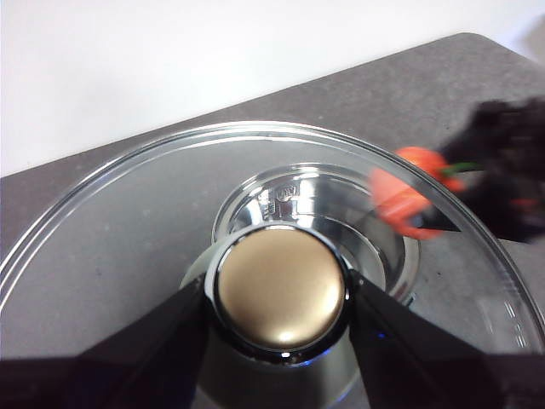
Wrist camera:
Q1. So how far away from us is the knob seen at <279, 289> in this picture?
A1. 10.8 cm.

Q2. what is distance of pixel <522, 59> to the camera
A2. 96.0 cm.

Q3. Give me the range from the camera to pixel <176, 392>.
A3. 9.5 cm.

